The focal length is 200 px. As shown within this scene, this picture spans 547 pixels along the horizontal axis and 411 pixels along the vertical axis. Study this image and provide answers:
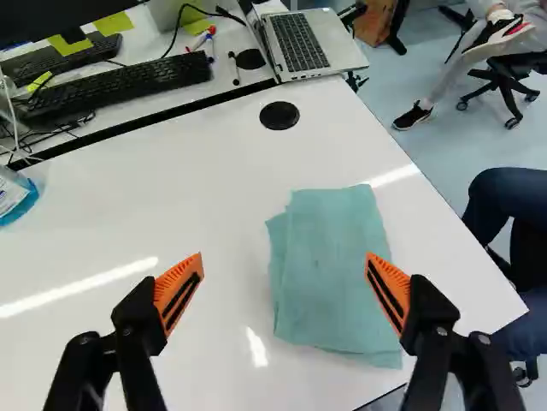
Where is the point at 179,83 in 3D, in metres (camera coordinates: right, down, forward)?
(-0.249, -0.314, 0.493)

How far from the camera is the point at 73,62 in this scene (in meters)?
0.550

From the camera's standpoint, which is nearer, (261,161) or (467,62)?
(261,161)

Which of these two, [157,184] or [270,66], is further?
[270,66]

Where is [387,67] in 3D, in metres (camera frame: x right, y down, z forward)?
(0.892, -1.223, 1.700)

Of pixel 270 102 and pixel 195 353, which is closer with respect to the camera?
pixel 195 353

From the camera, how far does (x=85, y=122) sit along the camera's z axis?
0.462m

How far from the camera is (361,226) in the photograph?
0.323 metres

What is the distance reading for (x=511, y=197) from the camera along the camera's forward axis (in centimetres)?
59.8

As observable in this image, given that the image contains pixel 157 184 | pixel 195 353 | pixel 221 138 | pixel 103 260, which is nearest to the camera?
pixel 195 353

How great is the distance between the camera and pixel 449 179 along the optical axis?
124.9 centimetres

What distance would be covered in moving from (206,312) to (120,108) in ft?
1.705

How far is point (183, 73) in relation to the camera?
1.593 feet

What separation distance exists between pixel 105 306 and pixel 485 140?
205.3cm

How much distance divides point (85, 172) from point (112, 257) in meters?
0.213

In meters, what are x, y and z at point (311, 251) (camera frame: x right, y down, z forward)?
(0.045, 0.057, 0.307)

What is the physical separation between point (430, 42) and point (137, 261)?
2748 millimetres

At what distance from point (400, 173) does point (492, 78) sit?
1870 mm

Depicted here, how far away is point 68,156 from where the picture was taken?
0.434m

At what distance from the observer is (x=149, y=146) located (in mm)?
435

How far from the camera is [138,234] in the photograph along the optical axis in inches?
13.85

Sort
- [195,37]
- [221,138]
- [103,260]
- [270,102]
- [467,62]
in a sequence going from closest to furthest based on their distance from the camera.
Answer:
1. [103,260]
2. [221,138]
3. [270,102]
4. [195,37]
5. [467,62]

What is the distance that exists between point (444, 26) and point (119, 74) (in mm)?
2901
